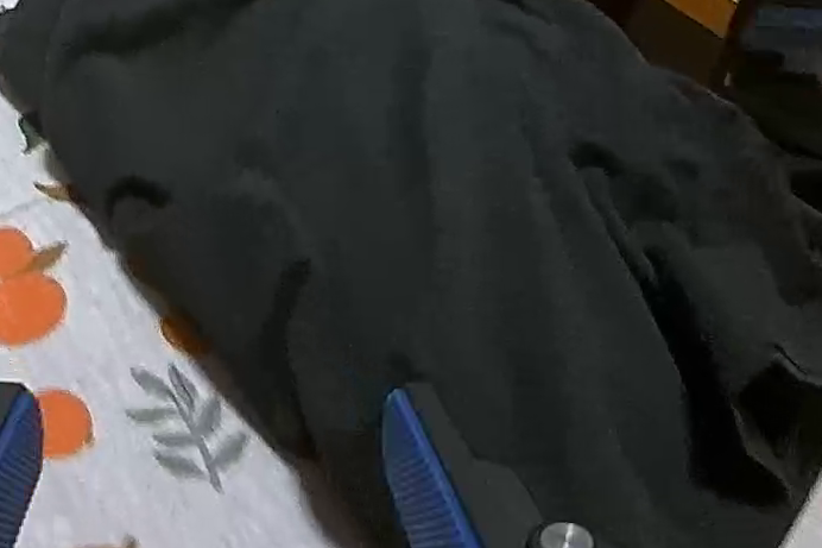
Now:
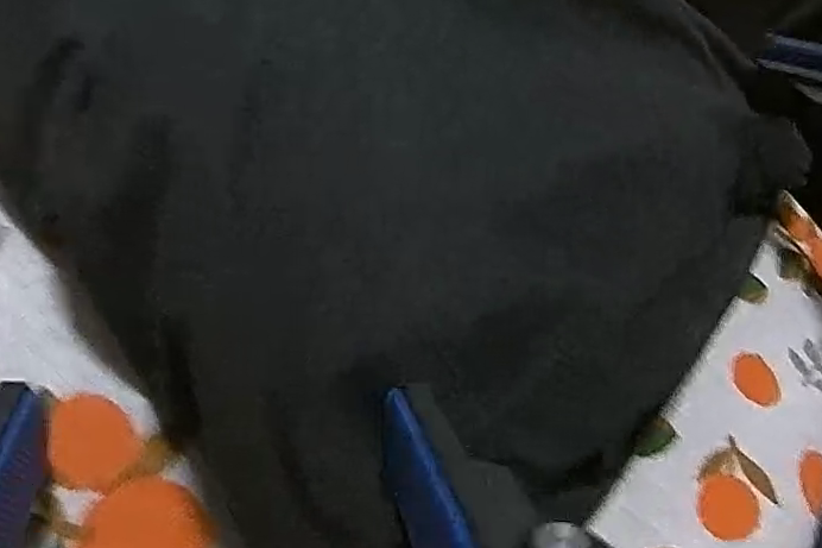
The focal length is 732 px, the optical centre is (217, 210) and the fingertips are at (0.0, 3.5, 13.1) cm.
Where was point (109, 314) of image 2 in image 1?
[359, 519]
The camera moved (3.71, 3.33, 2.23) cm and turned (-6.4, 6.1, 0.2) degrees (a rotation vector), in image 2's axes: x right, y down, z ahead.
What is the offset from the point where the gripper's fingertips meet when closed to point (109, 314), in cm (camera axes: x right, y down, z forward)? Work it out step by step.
In image 1: (359, 519)
Lens distortion: too large to triangulate
Depth ≈ 14.5 cm
Right of the camera = (x − centre x) × depth ÷ focal length = (109 − 217) × 14.5 ÷ 732 = -2.1 cm
Down from the camera = (y − centre y) × depth ÷ focal length = (314 − 210) × 14.5 ÷ 732 = 2.1 cm
From the fingertips = (right, down, depth) − fingertips = (-2.1, 2.1, 14.5) − (0.0, 3.5, 13.1) = (-2.1, -1.4, 1.4) cm
Would the fingertips close on that exact spot? no
